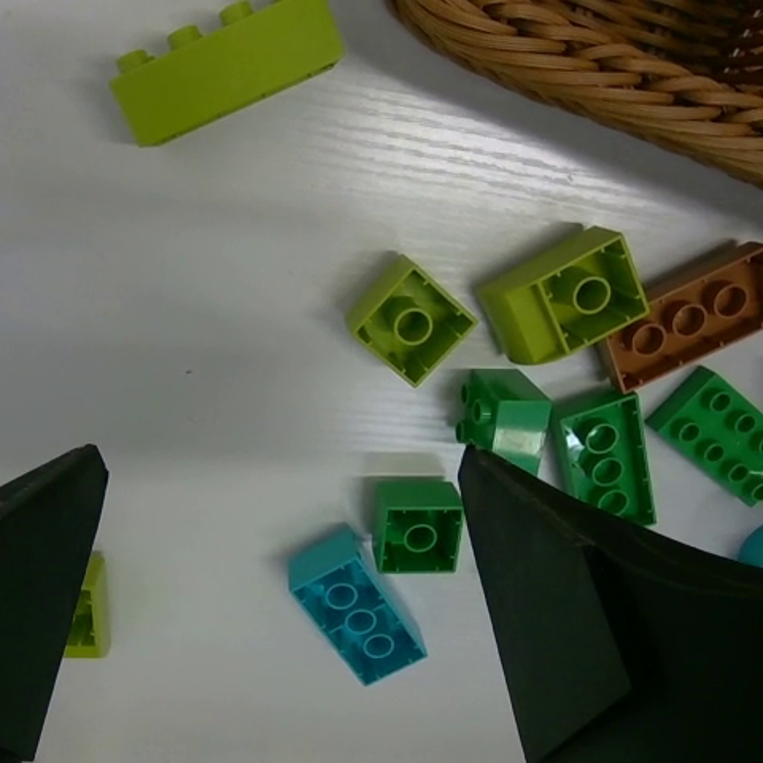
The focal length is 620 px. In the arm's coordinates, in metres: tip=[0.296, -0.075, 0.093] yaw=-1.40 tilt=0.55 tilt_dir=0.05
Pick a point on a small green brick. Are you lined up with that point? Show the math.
Small green brick: at (420, 515)
Where the gripper would land: (272, 357)
Offset right in the picture: about 0.056 m
Offset up in the picture: about -0.063 m
Picture right, in the arm's axes = (cos(yaw), sin(yaw)) = (cos(-1.40), sin(-1.40)) = (0.170, -0.985)
Picture up, in the arm's axes = (-sin(yaw), cos(yaw)) = (0.985, 0.170)
Move = offset right * picture right + offset up * picture up = 0.056 * (0.170, -0.985) + (-0.063) * (0.985, 0.170) = (-0.053, -0.066) m
New position = tip + move = (0.296, -0.075) + (-0.053, -0.066) = (0.243, -0.141) m
Length of the move = sqrt((-0.053)^2 + (-0.066)^2) = 0.085 m
Lined up (within 0.02 m)? 0.085 >= 0.02, so no
